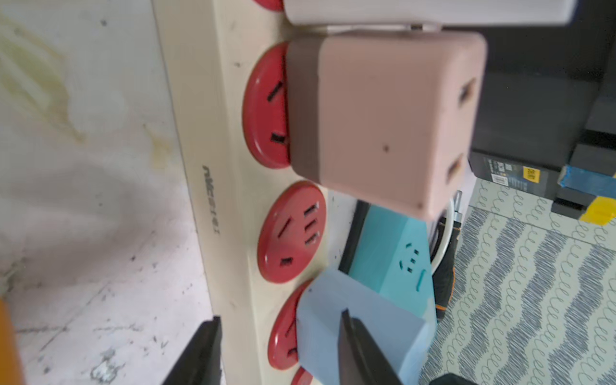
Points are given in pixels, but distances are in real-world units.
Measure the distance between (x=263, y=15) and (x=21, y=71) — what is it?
0.058m

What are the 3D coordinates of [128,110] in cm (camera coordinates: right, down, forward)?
(-5.2, -2.2, 8.8)

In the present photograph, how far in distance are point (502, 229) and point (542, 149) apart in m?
0.327

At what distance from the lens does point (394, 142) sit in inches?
3.10

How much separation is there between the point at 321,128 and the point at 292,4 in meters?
0.031

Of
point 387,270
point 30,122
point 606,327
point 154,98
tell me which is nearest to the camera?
point 30,122

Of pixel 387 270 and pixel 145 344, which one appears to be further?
pixel 387 270

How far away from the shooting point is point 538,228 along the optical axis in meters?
0.591

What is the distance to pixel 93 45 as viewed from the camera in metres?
0.076

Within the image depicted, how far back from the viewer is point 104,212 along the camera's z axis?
0.303 ft

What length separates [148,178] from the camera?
10.0 cm

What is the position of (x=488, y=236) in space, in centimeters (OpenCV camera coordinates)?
(32.4, 7.0, 62.8)

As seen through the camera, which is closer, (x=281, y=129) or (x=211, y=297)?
(x=281, y=129)

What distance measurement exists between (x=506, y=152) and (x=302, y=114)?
1.197ft

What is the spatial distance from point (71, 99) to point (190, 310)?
0.088m

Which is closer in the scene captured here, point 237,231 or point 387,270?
point 237,231

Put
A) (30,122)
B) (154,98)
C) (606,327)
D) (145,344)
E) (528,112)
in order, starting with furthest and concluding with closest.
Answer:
(606,327), (528,112), (145,344), (154,98), (30,122)

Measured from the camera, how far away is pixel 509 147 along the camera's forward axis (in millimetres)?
364

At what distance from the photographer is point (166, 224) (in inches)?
4.36

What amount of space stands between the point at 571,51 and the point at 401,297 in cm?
18.4

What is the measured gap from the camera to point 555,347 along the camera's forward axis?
56.3 centimetres

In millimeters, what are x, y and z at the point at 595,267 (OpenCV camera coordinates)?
(437, 102, 549)

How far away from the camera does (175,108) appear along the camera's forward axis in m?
0.097
